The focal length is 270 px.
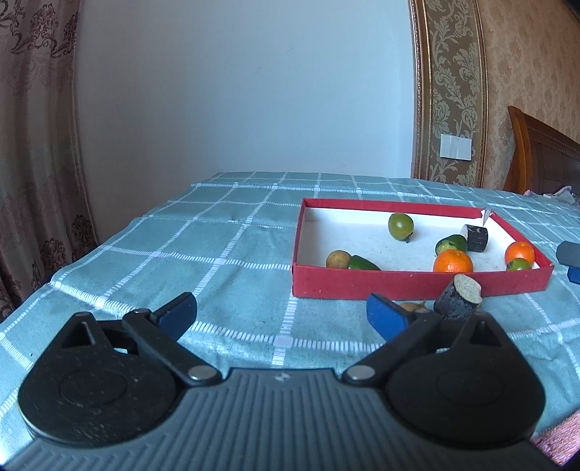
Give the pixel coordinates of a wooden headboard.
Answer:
(544, 163)

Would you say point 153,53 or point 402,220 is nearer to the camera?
point 402,220

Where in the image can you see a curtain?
[33,181]

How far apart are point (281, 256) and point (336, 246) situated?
0.07 m

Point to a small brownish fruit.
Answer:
[413, 306]

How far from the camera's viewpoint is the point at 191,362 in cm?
6.4

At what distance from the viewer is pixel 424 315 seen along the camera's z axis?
0.09 meters

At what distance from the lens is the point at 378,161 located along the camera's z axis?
0.92m

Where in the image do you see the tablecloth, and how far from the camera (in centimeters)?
[218, 261], 29.8 centimeters

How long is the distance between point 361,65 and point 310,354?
92.9 cm

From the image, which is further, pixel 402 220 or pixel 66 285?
pixel 402 220

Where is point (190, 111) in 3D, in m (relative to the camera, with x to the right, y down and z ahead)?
(-0.308, -0.396, 0.808)

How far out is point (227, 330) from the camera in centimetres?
19.6

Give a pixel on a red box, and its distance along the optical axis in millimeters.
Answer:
[363,284], 217 millimeters

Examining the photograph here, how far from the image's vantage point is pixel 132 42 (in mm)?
671

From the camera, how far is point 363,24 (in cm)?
71.6

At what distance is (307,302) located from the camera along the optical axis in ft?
0.76

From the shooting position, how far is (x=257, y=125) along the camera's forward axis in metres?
0.85

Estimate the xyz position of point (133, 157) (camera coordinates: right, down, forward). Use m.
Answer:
(-0.526, -0.259, 0.833)

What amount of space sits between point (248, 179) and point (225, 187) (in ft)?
0.30

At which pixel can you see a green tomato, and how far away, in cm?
(401,225), 31.6 cm

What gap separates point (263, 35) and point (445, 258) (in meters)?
0.87

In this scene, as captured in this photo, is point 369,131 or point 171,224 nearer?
point 171,224
